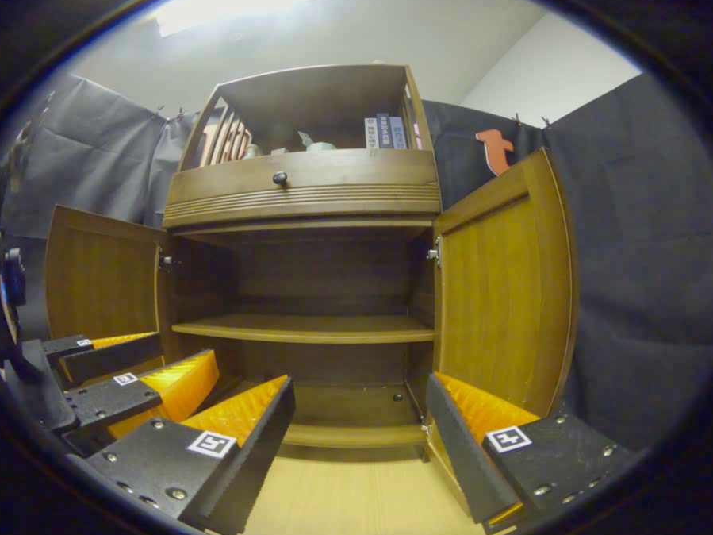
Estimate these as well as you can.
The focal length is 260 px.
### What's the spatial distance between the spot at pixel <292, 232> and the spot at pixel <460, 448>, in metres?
0.459 metres

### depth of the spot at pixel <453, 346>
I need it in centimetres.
Maybe 34.3 centimetres.

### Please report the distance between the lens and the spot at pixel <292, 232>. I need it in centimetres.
47.0 centimetres, roughly.

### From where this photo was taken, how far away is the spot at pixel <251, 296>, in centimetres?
Approximately 75.1 centimetres.

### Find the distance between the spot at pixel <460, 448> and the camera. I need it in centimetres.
Roughly 7.3 centimetres from the viewpoint.

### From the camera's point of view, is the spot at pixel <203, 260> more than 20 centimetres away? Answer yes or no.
yes

